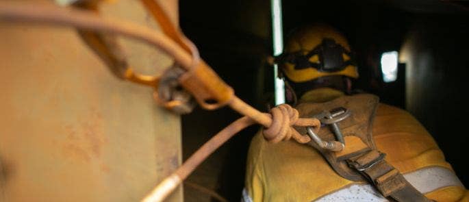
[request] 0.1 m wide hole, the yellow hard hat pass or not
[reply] no
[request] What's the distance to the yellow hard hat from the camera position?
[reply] It's 1.63 m away.
